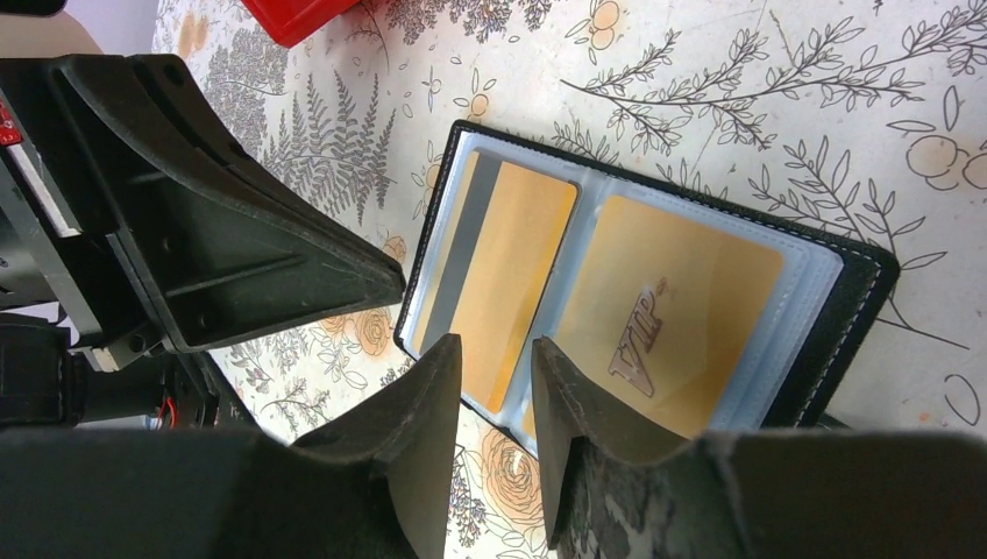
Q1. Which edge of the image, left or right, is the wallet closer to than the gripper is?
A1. right

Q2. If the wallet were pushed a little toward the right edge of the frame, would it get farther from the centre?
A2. yes

